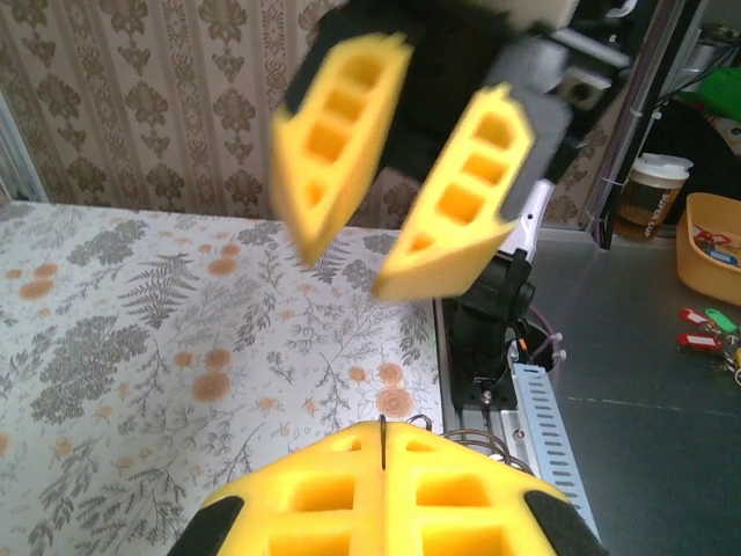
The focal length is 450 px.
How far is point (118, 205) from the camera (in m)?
0.840
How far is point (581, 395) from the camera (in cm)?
51.9
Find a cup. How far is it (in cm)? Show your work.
Location: (657, 178)
Edge pixels: (630, 237), (667, 155)
Span in the image = √((667 − 630)² + (237 − 155)²) = 90 px
Actual span ≈ 14.4 cm
Depth = focal length × actual span ÷ span in the image = 450 × 14.4 ÷ 90 = 72.0 cm
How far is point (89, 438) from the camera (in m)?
0.438
